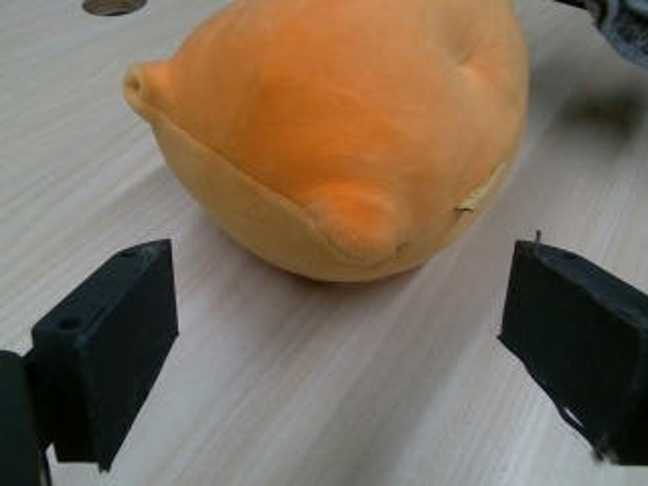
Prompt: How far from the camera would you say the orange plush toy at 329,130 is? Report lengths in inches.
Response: 5.0

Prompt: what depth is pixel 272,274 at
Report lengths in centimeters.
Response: 19.0

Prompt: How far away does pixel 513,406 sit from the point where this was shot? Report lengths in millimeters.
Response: 162

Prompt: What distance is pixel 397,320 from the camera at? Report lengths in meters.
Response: 0.180

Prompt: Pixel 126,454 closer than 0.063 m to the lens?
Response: No.

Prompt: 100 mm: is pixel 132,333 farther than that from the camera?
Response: No.

